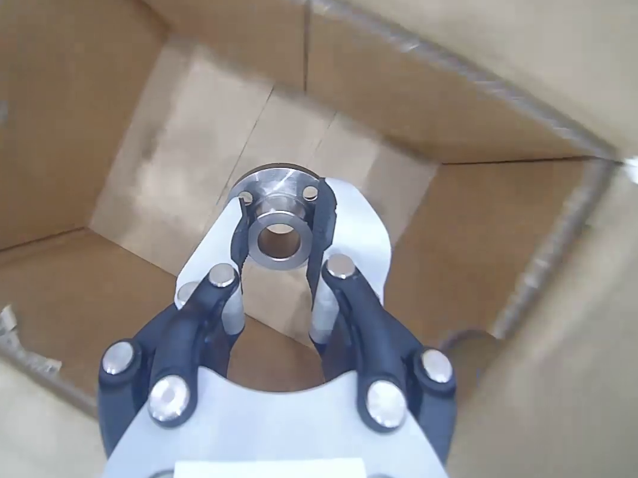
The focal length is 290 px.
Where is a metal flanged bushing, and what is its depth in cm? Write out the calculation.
Position in the image: (283, 205)
Edges: (264, 266), (276, 164)
Size in pixels = sqrt((276 - 264)**2 + (266 - 164)**2) = 103 px
Physical size ~ 4.7 cm
Depth = focal length * physical size / size in pixels = 290 * 4.7 / 103 = 13.2 cm
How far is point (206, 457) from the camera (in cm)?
5.0
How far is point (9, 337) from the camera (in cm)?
16.1
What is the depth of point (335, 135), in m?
0.273
